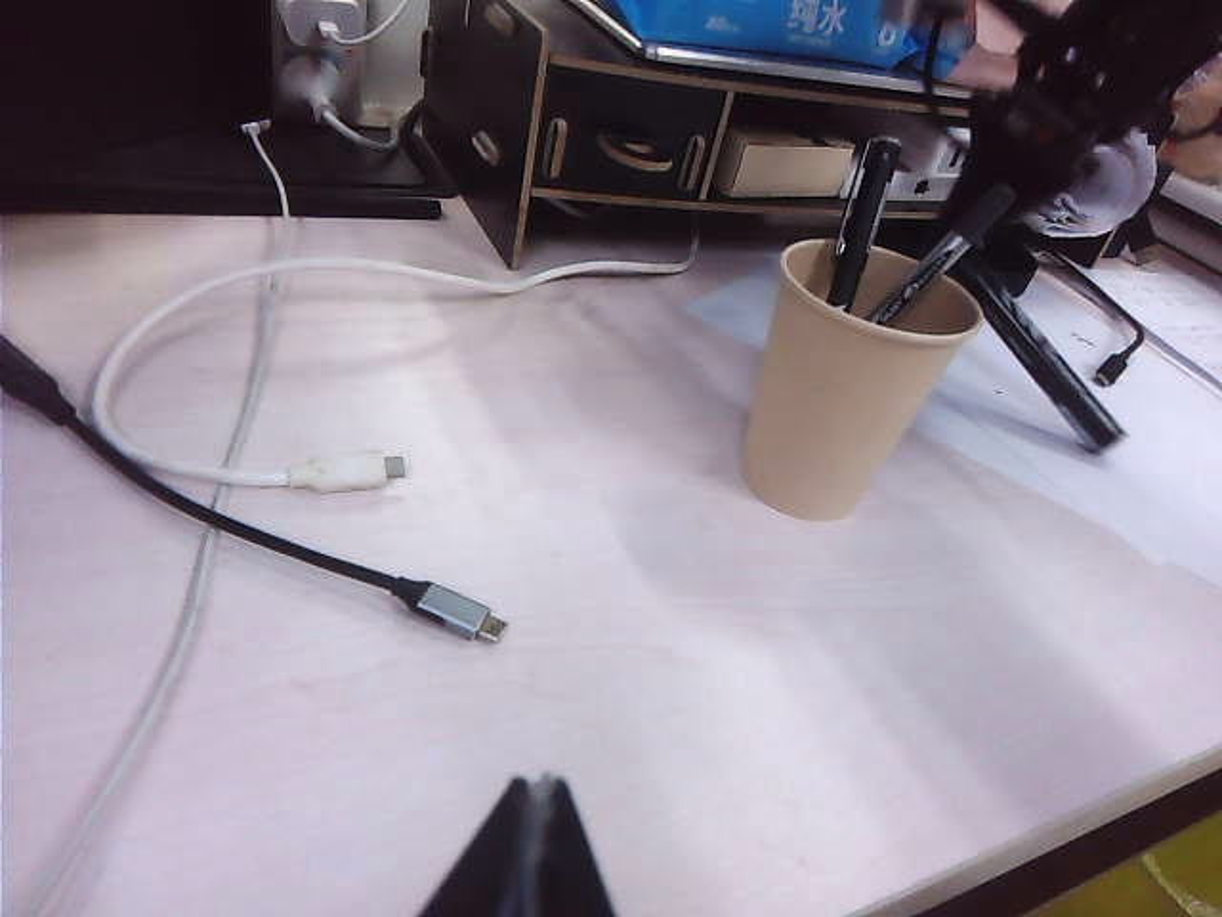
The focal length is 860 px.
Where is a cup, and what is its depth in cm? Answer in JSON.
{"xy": [846, 381], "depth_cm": 30.5}
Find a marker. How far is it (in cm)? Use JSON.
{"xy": [881, 157], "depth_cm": 31.2}
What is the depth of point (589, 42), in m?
0.435
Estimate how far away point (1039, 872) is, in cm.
26.6
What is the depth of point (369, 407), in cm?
35.0
